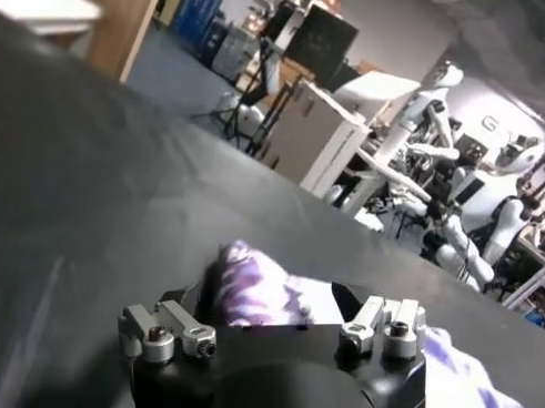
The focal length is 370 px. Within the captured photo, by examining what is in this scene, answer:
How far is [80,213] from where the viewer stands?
0.825ft

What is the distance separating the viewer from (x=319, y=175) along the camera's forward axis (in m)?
1.358

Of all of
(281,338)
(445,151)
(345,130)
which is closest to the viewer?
(281,338)

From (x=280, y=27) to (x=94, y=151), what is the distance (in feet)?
9.750

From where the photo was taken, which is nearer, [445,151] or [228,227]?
[228,227]

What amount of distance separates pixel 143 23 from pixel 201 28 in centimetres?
647.3

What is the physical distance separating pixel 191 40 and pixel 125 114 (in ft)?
23.409

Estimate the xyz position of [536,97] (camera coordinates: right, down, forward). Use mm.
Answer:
(4915, -1994, 7018)

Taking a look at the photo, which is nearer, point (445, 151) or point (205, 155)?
point (205, 155)

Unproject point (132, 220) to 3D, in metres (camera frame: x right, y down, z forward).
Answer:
(-0.110, 0.013, 0.281)

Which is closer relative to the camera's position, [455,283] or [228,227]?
[228,227]

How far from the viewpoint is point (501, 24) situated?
22.960 feet

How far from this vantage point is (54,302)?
184mm

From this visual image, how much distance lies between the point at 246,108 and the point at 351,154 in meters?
2.618

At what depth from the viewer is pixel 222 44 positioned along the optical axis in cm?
624.4

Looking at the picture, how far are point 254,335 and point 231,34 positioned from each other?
6665mm

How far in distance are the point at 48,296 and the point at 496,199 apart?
7.020ft

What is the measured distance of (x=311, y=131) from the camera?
1.488 meters

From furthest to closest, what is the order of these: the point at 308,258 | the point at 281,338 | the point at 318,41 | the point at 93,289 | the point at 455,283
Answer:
the point at 318,41 > the point at 455,283 > the point at 308,258 > the point at 93,289 > the point at 281,338

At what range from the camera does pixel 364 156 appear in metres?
1.430

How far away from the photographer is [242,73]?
5853 mm

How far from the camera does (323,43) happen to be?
2.086m

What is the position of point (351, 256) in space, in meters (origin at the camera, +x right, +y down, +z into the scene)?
(0.104, 0.070, 0.489)
